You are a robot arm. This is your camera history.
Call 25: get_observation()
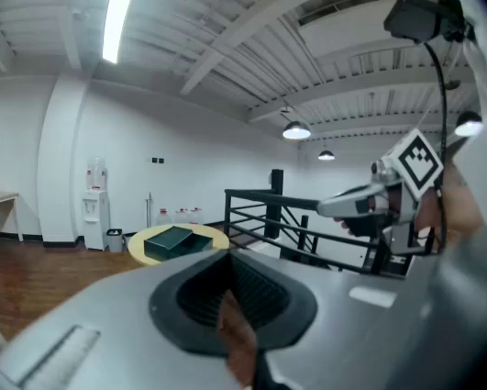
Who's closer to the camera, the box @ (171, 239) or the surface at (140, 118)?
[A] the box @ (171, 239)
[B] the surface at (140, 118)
[A] the box @ (171, 239)
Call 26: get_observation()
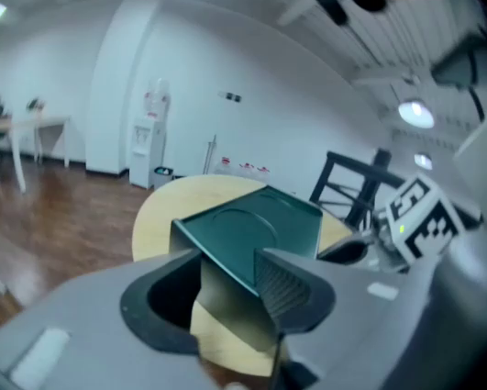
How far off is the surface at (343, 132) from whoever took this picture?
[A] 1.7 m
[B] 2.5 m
[B] 2.5 m
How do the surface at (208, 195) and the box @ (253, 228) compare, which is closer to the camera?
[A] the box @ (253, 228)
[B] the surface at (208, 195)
[A] the box @ (253, 228)
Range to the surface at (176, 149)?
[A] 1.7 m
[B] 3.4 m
[A] 1.7 m
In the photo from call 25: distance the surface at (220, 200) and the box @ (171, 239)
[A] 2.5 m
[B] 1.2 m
[A] 2.5 m
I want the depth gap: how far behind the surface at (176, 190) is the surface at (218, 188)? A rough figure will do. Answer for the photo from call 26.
0.1 m
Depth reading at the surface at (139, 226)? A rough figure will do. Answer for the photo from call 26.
0.2 m
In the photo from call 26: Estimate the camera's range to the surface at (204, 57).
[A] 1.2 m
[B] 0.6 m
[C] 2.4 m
[A] 1.2 m
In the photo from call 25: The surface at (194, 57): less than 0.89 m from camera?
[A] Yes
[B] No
[B] No
